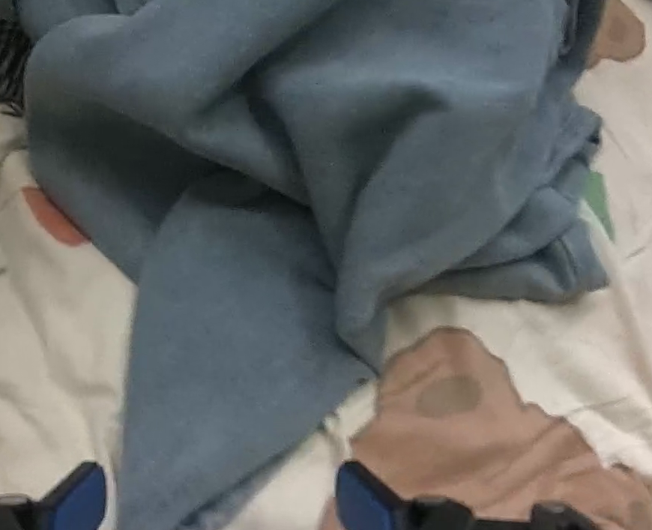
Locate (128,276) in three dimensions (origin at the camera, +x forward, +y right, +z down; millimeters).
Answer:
(217, -80, 4)

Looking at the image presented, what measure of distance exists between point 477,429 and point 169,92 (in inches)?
7.39

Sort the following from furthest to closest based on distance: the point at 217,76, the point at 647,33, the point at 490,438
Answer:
the point at 647,33
the point at 490,438
the point at 217,76

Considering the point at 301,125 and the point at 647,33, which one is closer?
the point at 301,125

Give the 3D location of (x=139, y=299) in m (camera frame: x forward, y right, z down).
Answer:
(0.204, -0.071, 0.013)

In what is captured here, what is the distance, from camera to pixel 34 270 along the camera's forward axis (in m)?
0.213

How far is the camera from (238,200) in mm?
212

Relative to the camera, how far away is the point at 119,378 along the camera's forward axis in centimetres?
20.8

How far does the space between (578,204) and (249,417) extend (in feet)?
0.727

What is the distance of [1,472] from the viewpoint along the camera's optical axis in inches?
7.30

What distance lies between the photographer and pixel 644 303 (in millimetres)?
306

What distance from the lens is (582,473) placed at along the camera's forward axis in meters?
0.248

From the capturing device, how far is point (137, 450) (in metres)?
0.190

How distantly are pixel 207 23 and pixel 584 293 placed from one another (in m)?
0.229

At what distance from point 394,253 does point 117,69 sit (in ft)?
0.372

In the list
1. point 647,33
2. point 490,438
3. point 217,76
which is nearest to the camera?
point 217,76

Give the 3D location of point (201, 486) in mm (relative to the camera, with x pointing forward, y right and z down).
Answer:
(193, -45, 82)

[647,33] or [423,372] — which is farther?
[647,33]

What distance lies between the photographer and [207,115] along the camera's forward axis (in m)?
0.178

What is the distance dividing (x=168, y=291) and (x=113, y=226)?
35 millimetres

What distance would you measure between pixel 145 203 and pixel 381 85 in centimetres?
9.9

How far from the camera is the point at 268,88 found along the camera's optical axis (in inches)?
7.32
